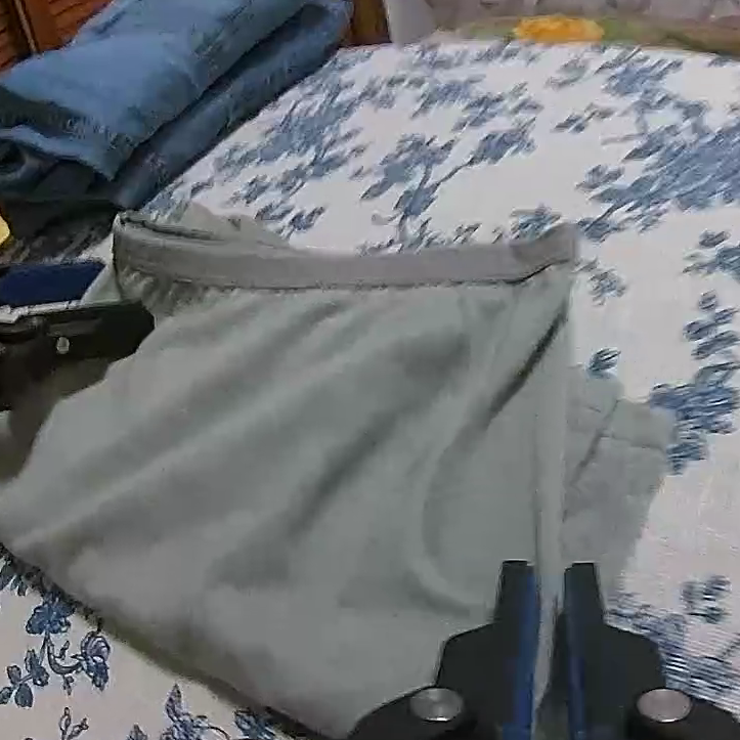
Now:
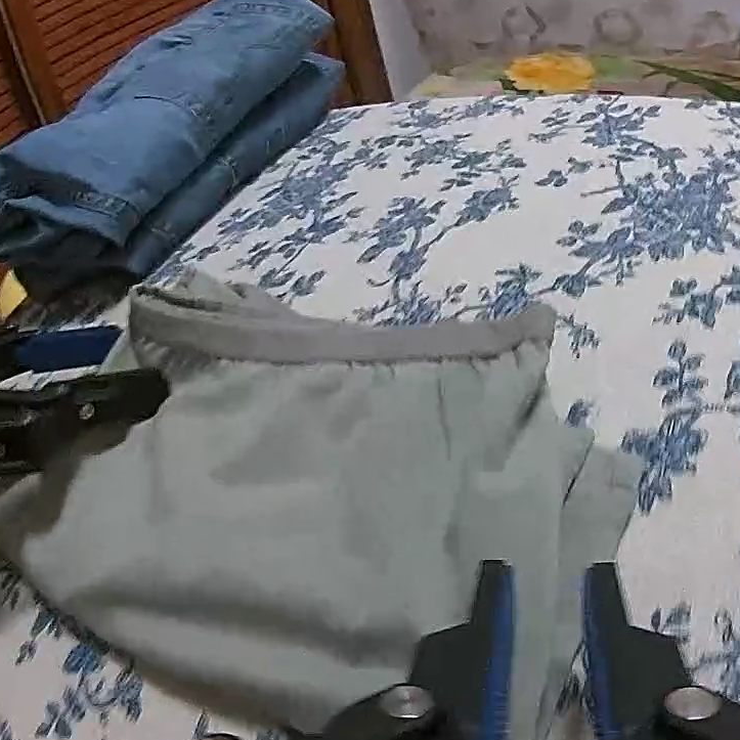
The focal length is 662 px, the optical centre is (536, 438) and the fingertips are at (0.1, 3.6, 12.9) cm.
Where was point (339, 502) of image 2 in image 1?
[334, 444]
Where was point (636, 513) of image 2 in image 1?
[667, 474]
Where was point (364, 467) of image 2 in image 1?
[366, 405]
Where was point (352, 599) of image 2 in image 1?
[341, 553]
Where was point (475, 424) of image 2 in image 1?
[492, 358]
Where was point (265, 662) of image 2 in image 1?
[241, 624]
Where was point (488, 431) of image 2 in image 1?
[506, 367]
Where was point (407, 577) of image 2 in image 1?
[405, 530]
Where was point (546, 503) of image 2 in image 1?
[574, 457]
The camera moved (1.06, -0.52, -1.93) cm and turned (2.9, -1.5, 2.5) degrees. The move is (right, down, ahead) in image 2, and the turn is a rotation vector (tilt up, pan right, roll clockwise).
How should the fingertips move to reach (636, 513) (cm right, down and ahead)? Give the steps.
Same point in image 1: (667, 474)
Lens distortion: small
Without the rotation = (667, 474) rotated by (-2.9, 1.5, -2.5) degrees = (688, 502)
Disparity in x = 688 - 636 = 52 px
Pixels from centre = 688 - 536 = 152 px
Depth = (focal length * move right - pixels from centre * move ahead) / disparity = (662 * 1.06 - 152 * (-1.93)) / 52 = (701.72 - (-293.36)) / 52 = 995.08 / 52 = 19.1 cm
Right of the camera = (x - centre x) * depth / focal length = (636 - 536) * 19.1 / 662 = 2.9 cm
Down from the camera = (y - centre y) * depth / focal length = (513 - 438) * 19.1 / 662 = 2.2 cm
Offset = (right, down, depth) - fingertips = (2.9, 2.2, 19.1) - (0.1, 3.6, 12.9) = (2.8, -1.4, 6.2) cm
Between the fingers? no
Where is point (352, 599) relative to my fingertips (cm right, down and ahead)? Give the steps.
Same point in image 1: (341, 553)
Lens distortion: too large to triangulate
Estimated depth ≈ 16.2 cm
Right of the camera ≈ -4.7 cm
Down from the camera ≈ 4.1 cm
Offset = (right, down, depth) - fingertips = (-4.7, 4.1, 16.2) - (0.1, 3.6, 12.9) = (-4.8, 0.5, 3.3) cm
Between the fingers? no
